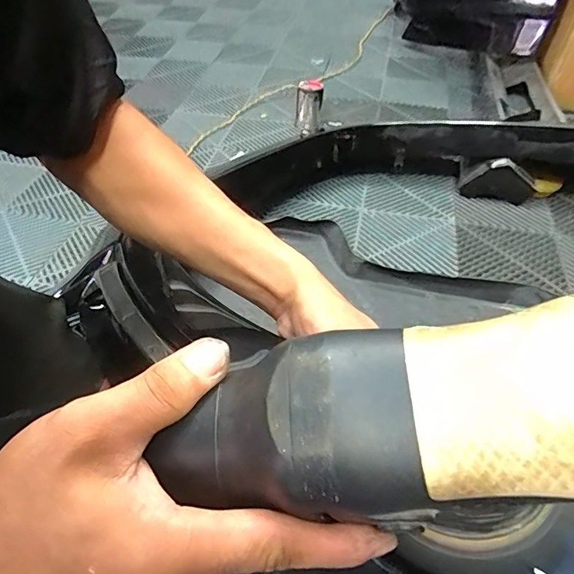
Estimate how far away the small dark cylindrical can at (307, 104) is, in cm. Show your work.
Opposite edges: (310, 79), (308, 135)
Real size ≈ 15.2 cm
Size in pixels = √((310 − 308)² + (135 − 79)²) = 56 px
Focal length ≈ 460 px
Distance = focal length × real size ÷ size in pixels = 460 × 15.2 ÷ 56 = 124.9 cm
